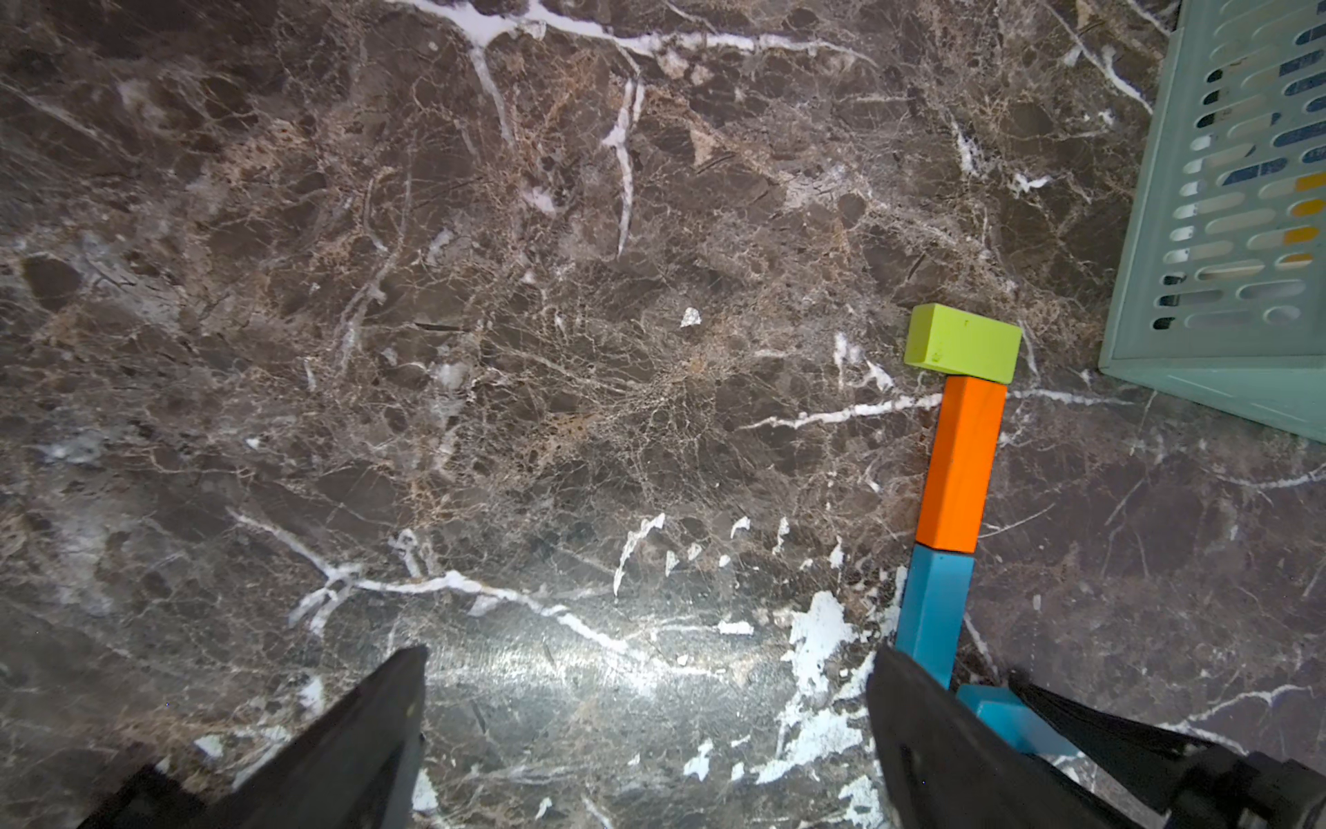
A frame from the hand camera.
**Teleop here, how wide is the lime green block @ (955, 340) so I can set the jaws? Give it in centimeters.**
3.1cm

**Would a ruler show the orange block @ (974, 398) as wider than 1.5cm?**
Yes

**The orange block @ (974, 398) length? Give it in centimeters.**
9.0cm

